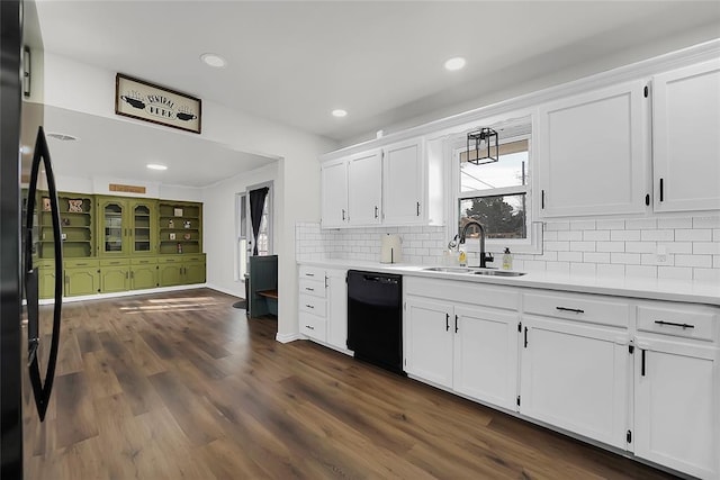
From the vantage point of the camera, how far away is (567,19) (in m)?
1.96

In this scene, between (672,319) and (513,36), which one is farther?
(513,36)

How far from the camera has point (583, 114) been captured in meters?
2.16

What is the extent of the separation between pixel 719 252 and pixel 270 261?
16.2 ft

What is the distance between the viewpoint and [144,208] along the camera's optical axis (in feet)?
23.7

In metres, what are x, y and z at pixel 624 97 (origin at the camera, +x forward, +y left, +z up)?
(2.01, -1.65, 0.89)

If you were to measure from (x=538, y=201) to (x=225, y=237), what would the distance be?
6316mm

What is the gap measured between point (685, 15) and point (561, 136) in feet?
2.92

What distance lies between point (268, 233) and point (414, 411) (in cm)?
429

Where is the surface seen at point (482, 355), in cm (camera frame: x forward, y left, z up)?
(228, -86, -81)

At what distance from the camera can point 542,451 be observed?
6.07ft

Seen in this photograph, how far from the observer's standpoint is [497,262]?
288 centimetres

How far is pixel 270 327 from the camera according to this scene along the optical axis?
4422 millimetres

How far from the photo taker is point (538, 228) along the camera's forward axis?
2.64 m

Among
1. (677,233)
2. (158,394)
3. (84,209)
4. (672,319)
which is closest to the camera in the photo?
(672,319)

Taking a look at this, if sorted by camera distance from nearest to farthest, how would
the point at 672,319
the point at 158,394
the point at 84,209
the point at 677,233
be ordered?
the point at 672,319
the point at 677,233
the point at 158,394
the point at 84,209

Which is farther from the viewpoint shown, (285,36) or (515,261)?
(515,261)

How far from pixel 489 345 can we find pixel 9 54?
8.23 ft

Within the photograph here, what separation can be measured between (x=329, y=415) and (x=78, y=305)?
20.2 feet

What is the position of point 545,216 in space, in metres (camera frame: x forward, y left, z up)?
(2.34, -1.34, 0.17)

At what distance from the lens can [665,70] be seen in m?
1.89

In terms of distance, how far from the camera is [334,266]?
338 centimetres

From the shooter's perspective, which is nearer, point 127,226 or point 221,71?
point 221,71
